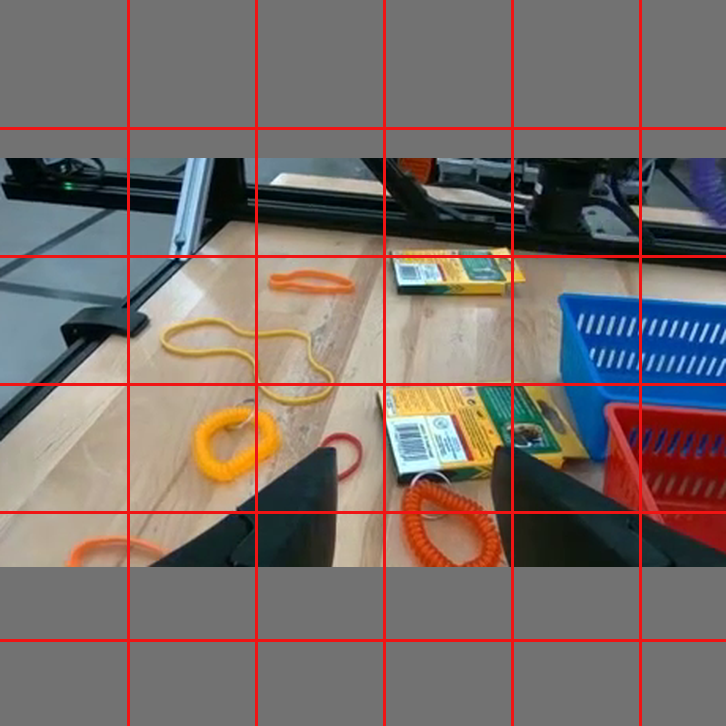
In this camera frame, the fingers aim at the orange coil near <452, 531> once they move down.
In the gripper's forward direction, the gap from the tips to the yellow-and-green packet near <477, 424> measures 18.4 cm.
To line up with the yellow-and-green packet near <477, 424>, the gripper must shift right.
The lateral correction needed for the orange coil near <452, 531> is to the right.
